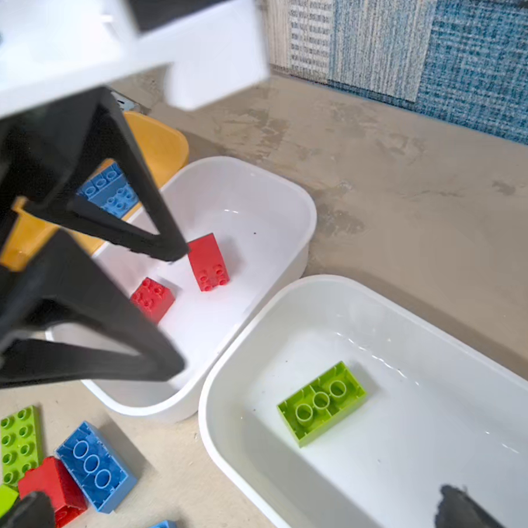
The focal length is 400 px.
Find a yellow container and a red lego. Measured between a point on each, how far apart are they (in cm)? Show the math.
Yellow container: at (163, 144), depth ≈ 47.7 cm
Red lego: at (49, 480), depth ≈ 30.6 cm
Difference in the image plane ≈ 30.8 cm
Depth difference = 47.7 - 30.6 = 17.1 cm
Distance = √(difference in the image plane² + depth difference²) = √(30.8² + 17.1²) = 35.2 cm
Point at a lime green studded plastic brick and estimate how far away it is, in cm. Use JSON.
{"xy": [330, 397], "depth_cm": 31.3}
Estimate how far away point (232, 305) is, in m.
0.392
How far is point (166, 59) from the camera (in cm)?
9.9
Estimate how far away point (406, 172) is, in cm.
44.5
